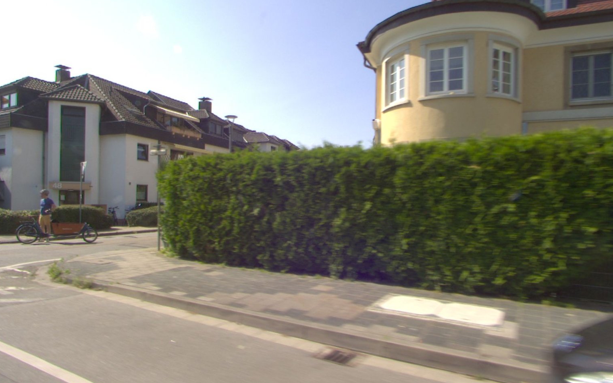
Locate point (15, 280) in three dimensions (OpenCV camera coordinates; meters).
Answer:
(-5.39, 1.59, 7.20)

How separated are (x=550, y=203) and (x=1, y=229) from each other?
60.6 feet

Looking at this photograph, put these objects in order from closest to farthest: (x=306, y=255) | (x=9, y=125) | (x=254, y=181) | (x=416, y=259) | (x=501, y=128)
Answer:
1. (x=416, y=259)
2. (x=306, y=255)
3. (x=254, y=181)
4. (x=501, y=128)
5. (x=9, y=125)

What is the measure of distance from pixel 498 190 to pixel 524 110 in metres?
9.02

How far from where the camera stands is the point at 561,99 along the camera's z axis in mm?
13276

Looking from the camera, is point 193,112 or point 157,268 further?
point 193,112

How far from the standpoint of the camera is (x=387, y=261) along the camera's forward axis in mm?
6997

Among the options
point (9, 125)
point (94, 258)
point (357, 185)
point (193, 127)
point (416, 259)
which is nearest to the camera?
point (416, 259)

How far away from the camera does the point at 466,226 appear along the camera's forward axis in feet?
21.0

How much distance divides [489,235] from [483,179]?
0.86m

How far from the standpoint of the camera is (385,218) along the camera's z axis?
23.0 ft

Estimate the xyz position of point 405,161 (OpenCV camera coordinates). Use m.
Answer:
(1.72, -0.50, 6.91)

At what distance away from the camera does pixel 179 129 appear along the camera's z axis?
101 feet

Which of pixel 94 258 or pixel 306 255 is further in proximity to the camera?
pixel 94 258

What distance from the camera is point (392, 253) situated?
6.91 m

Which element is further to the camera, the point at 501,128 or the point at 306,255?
the point at 501,128

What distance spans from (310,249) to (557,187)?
419cm

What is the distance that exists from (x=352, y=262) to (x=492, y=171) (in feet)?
9.27

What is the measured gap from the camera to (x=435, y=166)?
6.68 meters

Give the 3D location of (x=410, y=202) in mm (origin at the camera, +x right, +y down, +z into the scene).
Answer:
(1784, 186, 6813)

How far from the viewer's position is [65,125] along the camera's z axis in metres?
25.9

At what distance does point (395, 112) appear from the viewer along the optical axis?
1365 cm

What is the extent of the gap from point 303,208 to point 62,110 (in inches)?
974
